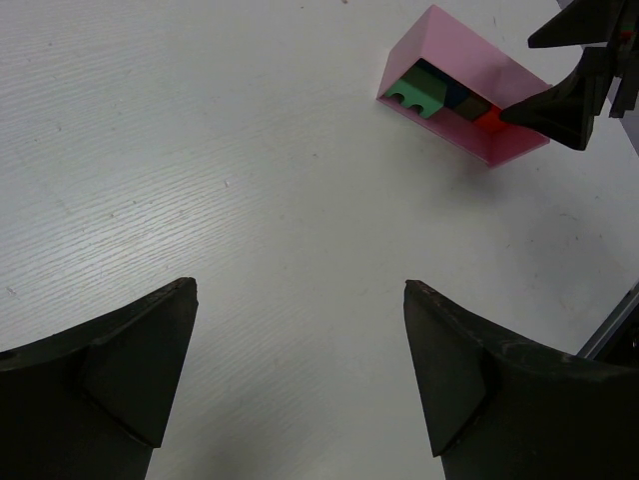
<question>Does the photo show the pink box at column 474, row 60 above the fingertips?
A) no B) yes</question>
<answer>B</answer>
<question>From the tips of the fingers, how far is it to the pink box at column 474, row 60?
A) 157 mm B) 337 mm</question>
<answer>B</answer>
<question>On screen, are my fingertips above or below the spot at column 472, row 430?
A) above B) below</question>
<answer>A</answer>
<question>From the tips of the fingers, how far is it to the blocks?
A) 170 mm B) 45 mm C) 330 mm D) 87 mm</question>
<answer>C</answer>
